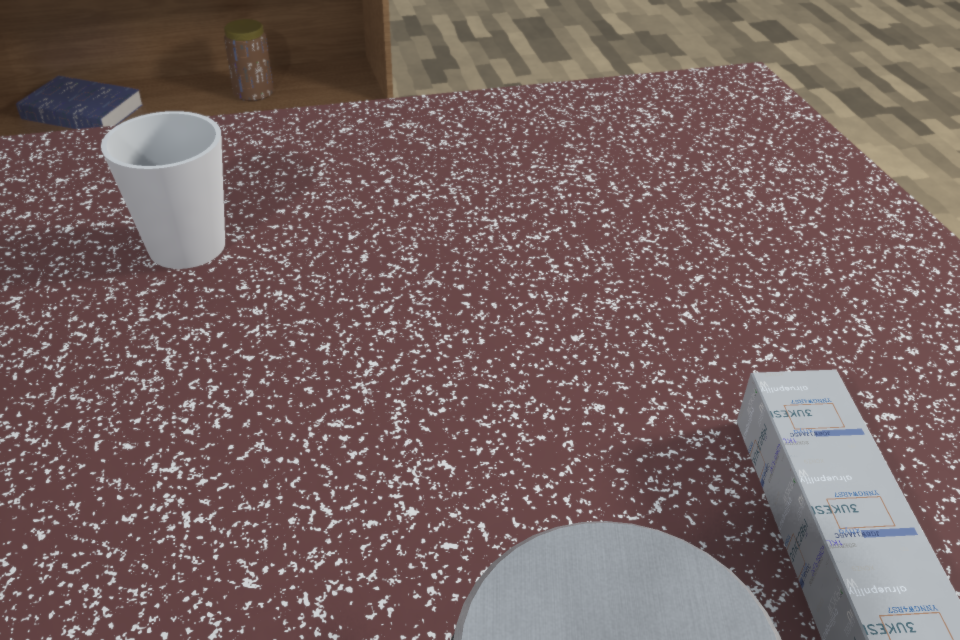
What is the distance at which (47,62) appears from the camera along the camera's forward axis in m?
1.765

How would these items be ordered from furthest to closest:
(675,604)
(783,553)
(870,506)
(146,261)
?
(146,261) → (783,553) → (870,506) → (675,604)

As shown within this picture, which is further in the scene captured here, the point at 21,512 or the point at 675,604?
the point at 21,512

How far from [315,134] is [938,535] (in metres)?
0.495

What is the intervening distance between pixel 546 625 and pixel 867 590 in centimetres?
20.0

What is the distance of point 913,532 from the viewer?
374mm

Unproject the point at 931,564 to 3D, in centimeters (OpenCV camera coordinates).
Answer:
(18.0, 9.8, 36.3)

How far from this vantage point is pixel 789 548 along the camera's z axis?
40.6 centimetres

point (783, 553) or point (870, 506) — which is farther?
point (783, 553)

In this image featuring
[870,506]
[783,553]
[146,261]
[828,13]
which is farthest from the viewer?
[828,13]

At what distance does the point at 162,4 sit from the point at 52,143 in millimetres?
1223

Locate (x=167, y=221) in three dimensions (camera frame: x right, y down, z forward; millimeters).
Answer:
(-183, -58, 532)

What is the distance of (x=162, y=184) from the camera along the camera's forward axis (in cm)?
51.2

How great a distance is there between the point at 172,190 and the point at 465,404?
20.9 centimetres

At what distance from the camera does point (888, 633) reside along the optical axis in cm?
33.9

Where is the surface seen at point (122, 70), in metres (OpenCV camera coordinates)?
(-0.716, -0.499, 1.816)

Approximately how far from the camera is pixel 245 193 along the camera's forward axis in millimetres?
626

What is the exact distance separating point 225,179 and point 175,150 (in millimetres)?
77

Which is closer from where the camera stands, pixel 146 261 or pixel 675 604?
pixel 675 604

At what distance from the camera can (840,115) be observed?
7.825 feet

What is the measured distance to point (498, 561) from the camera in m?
0.223

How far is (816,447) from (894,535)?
0.051 metres

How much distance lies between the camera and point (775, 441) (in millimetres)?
418
